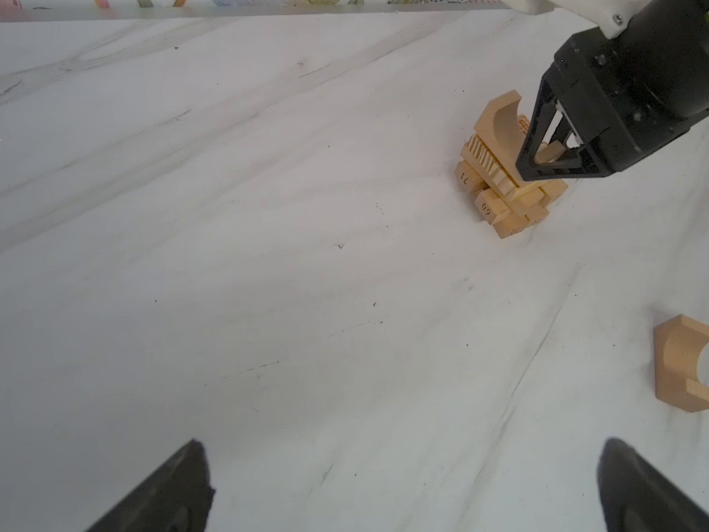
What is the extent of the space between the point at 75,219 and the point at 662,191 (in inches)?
20.95

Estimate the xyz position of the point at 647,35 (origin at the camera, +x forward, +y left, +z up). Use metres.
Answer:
(0.166, -0.139, 0.102)

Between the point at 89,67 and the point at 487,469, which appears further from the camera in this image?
the point at 89,67

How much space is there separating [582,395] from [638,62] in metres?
0.217

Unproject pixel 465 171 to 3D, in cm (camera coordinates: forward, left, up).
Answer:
(33.1, -9.7, 7.7)

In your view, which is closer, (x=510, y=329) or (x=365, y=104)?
(x=510, y=329)

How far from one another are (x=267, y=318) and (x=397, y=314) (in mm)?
93

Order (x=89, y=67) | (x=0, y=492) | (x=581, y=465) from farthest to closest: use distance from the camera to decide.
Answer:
1. (x=89, y=67)
2. (x=581, y=465)
3. (x=0, y=492)

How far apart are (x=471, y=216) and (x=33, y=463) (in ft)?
1.067

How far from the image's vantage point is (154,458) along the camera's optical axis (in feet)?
0.829

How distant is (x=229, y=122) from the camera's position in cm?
36.6

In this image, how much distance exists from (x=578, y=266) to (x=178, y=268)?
1.062 ft

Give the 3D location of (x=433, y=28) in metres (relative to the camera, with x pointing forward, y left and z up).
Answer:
(0.460, -0.098, 0.271)

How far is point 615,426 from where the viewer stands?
27.7cm

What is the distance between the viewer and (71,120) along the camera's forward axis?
35.0 cm

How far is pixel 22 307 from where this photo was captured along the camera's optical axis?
283mm

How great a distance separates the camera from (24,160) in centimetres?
33.0

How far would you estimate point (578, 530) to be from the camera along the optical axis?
248 mm

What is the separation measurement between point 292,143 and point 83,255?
17.2cm

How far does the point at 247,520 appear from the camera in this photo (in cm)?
24.2

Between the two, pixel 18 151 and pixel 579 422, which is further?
pixel 18 151

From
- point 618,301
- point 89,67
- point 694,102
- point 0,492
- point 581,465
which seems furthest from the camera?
point 89,67

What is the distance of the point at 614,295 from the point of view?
0.324m
